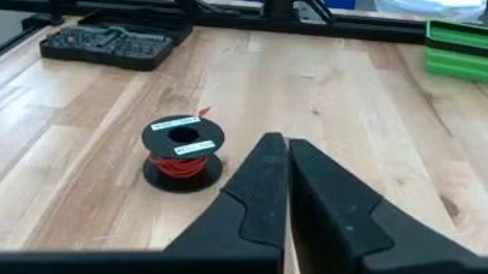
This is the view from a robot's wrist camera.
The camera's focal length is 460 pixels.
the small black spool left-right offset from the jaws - left by 6.6cm
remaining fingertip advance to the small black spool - 24.3cm
